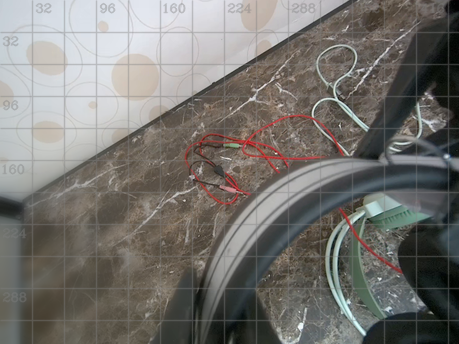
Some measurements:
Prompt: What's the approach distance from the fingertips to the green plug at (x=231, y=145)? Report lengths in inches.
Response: About 14 in

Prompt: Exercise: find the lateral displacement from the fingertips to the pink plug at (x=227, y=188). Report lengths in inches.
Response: 1 in to the right

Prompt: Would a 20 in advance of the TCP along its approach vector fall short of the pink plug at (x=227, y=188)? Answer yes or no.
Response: No

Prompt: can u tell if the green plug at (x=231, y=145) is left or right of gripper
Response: Right

